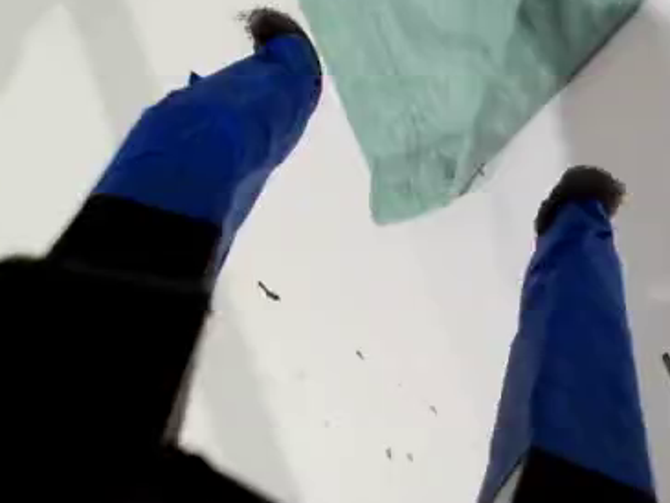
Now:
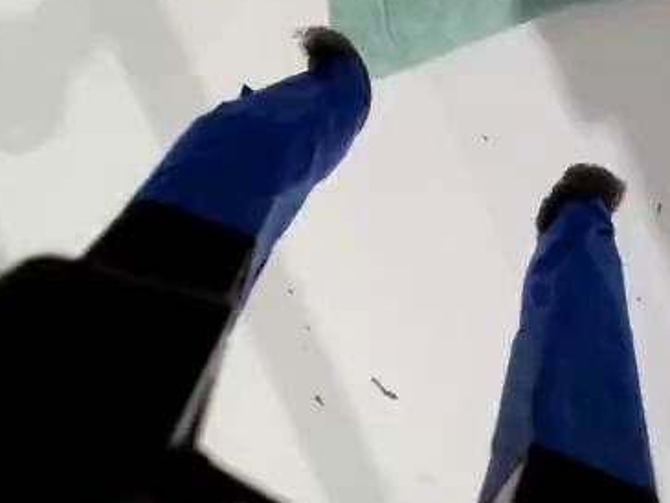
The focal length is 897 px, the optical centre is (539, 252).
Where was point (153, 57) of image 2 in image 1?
[101, 13]
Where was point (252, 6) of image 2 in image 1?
out of view
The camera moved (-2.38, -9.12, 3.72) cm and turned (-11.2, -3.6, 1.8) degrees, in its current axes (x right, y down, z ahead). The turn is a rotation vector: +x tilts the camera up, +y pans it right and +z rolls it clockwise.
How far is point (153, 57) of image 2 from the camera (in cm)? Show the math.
Same point in image 1: (101, 13)
Lens distortion: small
Corrected for the turn = (101, 13) rotated by (11.2, 3.6, -1.8) degrees = (130, -163)
Parallax in y = -163 - 57 = -220 px
Pixels from centre = -163 - 252 = -415 px
Depth = (focal length * move down - pixels from centre * move ahead) / parallax = (897 * (-9.12) - (-415) * 3.72) / (-220) = (-8180.64 - (-1543.8)) / (-220) = -6636.84 / (-220) = 30.2 cm
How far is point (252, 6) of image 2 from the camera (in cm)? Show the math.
Same point in image 1: out of view, so can't triangulate
Depth: about 27.5 cm
